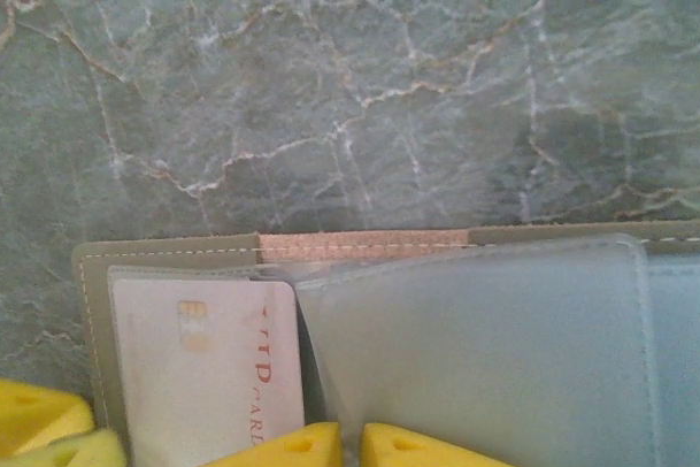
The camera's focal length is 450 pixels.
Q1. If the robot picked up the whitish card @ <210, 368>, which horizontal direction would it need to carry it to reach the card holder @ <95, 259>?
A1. left

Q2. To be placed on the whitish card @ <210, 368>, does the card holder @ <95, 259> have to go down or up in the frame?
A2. down

